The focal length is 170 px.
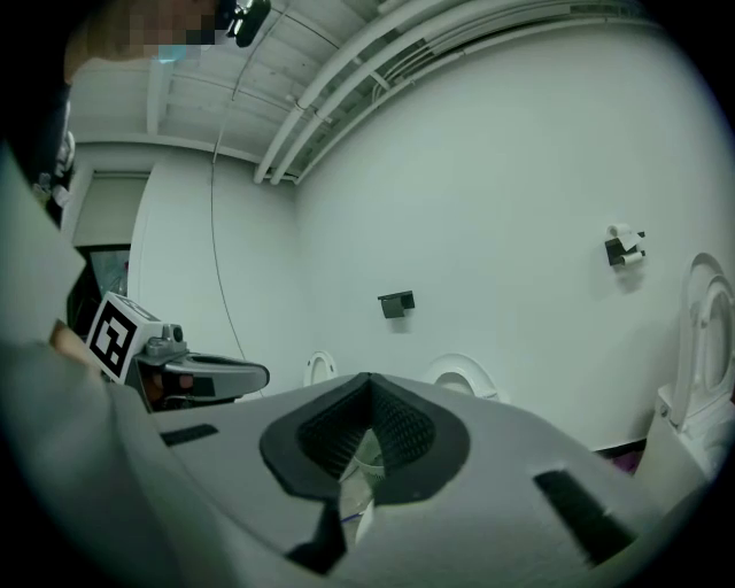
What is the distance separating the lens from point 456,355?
570mm

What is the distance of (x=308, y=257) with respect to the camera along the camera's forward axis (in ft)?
5.629

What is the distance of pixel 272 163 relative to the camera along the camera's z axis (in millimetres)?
1529

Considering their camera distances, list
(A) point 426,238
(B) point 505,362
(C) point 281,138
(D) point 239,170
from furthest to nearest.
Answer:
(D) point 239,170 > (C) point 281,138 > (A) point 426,238 > (B) point 505,362

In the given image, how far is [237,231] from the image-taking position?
1.360 meters

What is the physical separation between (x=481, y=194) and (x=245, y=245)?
72.60 inches

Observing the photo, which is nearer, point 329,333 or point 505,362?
point 505,362

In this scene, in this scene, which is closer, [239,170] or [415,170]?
[415,170]

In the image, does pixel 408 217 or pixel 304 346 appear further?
pixel 304 346

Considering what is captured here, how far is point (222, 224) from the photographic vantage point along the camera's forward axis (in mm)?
1264

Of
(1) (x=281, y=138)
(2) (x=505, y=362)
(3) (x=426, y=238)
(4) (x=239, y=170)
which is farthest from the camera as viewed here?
(4) (x=239, y=170)

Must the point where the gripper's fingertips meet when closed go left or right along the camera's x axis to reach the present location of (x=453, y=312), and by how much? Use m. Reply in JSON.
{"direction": "right", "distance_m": 0.428}

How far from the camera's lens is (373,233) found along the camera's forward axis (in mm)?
1130

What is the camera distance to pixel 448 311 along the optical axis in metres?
0.826

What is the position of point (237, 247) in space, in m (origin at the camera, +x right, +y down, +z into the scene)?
(-1.205, -0.380, 1.344)

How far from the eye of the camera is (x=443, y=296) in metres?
0.840

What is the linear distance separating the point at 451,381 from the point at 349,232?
1158 mm

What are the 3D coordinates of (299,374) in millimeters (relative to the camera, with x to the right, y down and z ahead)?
(-658, 817, 1479)

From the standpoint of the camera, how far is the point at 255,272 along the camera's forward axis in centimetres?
143.0

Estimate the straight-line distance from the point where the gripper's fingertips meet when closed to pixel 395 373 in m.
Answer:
1.078

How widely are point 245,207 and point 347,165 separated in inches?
43.54

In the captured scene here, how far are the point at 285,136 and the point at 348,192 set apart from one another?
0.771m

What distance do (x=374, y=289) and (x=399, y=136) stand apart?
1085 millimetres

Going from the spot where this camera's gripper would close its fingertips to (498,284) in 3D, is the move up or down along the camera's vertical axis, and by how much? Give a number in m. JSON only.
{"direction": "up", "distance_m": 0.074}

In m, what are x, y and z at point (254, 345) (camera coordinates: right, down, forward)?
(-0.973, 0.480, 1.283)

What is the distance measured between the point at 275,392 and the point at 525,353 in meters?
1.781

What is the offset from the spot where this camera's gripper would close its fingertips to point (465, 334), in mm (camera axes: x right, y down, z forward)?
(480, 171, 659)
